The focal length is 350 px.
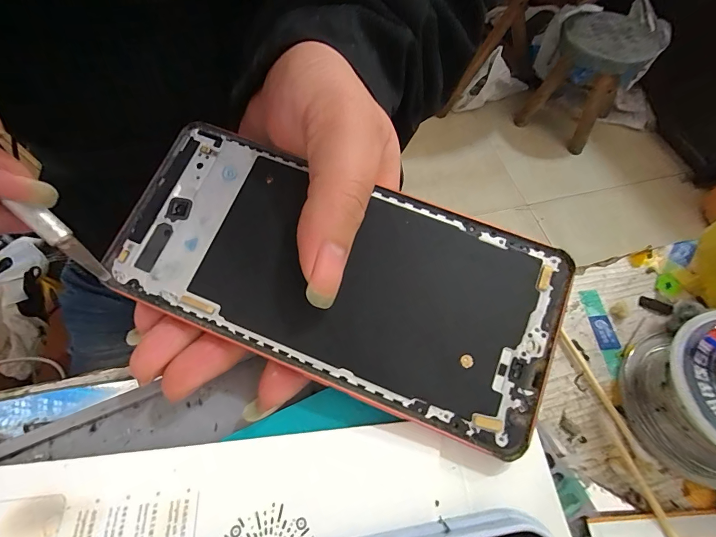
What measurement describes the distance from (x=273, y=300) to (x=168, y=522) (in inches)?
2.93

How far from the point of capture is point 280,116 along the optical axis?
133mm

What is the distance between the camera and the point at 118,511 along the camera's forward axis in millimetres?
109

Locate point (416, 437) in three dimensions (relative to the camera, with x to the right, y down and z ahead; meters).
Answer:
(0.020, 0.057, 0.119)

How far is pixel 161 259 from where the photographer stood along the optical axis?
0.437 ft

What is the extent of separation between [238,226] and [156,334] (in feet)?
0.159

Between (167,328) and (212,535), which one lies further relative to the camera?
(167,328)

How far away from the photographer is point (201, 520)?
0.353 feet

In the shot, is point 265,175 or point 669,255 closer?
point 265,175

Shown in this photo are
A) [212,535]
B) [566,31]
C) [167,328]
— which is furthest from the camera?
[566,31]

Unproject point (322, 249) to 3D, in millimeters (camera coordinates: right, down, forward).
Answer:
(-12, -7, 117)

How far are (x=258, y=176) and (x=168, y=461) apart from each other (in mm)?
106

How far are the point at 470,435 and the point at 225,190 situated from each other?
0.127m

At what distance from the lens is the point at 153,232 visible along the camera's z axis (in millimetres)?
137

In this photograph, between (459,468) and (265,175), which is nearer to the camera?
(459,468)

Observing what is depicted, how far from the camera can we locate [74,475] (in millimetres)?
114

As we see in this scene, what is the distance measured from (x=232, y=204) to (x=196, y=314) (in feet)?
0.146

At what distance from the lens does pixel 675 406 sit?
11.9 centimetres

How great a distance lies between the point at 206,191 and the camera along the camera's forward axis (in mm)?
140

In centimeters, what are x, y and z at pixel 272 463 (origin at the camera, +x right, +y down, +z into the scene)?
(-2.8, 6.4, 11.6)

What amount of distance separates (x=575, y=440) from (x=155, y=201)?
0.185 metres

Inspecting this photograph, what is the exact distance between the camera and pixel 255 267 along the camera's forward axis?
5.19 inches

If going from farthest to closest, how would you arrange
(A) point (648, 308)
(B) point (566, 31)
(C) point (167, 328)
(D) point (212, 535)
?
(B) point (566, 31) → (A) point (648, 308) → (C) point (167, 328) → (D) point (212, 535)
